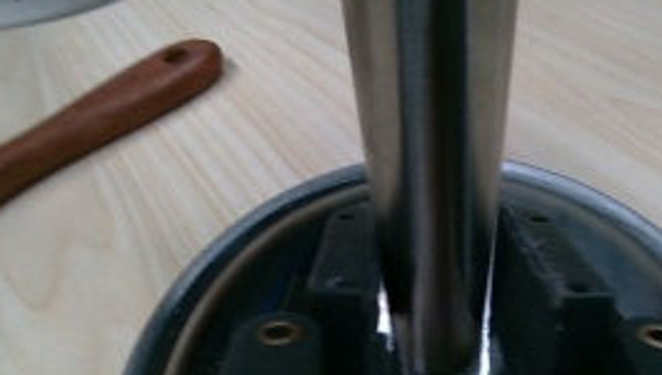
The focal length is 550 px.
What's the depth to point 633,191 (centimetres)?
15.2 cm

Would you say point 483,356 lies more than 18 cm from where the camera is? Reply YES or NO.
NO

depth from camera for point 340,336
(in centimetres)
7.1 cm

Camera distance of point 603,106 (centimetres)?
18.0 cm

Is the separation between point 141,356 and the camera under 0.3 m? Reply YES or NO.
YES

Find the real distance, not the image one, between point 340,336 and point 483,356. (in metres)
0.039 m

